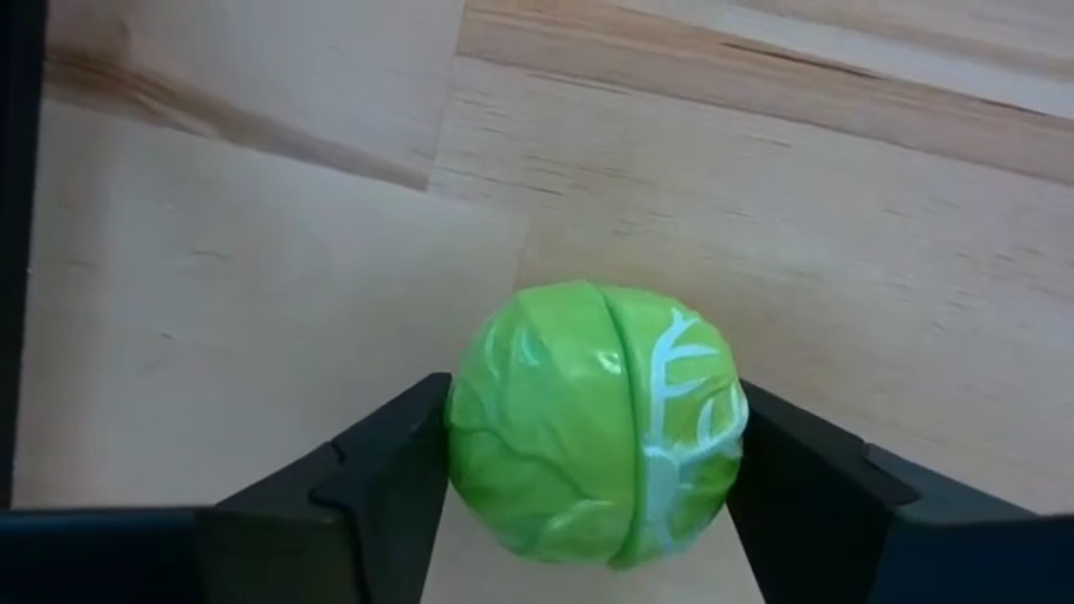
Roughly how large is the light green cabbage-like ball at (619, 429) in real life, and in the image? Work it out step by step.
Actual span ≈ 4.9 cm
Opposite edges: (448, 405), (741, 446)
Span in the image = √((741 − 448)² + (446 − 405)²) = 296 px
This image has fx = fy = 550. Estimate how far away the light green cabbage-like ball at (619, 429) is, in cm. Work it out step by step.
Distance from the camera = focal length × actual span ÷ span in the image = 550 × 4.9 ÷ 296 = 9.1 cm
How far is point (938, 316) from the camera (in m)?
0.12
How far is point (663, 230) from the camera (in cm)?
11.7
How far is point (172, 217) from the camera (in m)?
0.12
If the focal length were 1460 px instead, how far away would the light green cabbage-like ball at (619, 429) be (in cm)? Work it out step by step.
Distance from the camera = focal length × actual span ÷ span in the image = 1460 × 4.9 ÷ 296 = 24.2 cm
